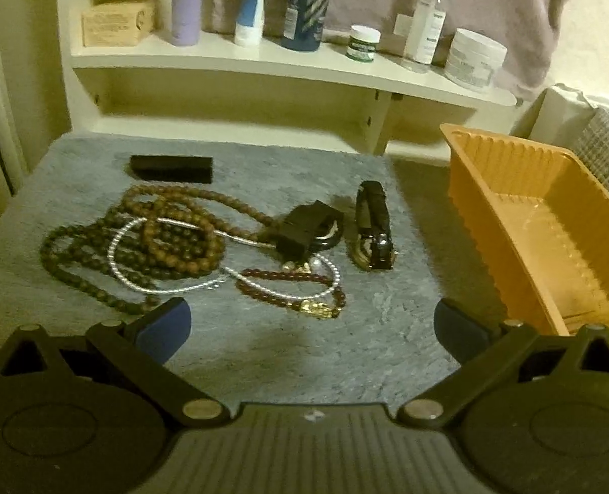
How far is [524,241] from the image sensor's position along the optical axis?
1.091 ft

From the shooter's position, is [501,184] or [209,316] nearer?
[209,316]

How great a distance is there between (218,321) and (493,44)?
0.378 meters

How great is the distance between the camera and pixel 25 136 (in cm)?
41.7

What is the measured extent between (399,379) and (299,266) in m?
0.104

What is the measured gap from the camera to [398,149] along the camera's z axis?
15.90 inches

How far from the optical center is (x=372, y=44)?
33.0cm

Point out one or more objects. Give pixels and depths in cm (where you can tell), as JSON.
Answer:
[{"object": "empty orange tray", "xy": [561, 243], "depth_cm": 34.1}, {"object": "grey fuzzy mat", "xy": [248, 345], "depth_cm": 22.3}, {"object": "silver chain", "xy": [171, 287]}, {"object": "small black box", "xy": [171, 169], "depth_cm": 30.4}, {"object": "white shelf", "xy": [272, 62], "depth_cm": 30.4}, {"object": "wristwatch", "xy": [372, 225], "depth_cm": 27.6}]

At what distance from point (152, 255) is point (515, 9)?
45.3 centimetres

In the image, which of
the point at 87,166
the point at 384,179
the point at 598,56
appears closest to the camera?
the point at 87,166

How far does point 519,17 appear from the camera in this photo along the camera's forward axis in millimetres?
331

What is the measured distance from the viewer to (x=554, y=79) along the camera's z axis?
43.7 centimetres

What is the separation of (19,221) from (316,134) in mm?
322

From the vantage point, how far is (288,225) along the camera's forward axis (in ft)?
0.819

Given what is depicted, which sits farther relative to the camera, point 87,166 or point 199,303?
point 87,166

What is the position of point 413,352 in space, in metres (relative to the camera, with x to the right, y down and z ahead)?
(0.071, 0.071, 0.236)

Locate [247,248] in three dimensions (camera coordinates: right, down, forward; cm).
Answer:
(-4.2, 0.1, 27.6)

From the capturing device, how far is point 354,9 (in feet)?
1.105
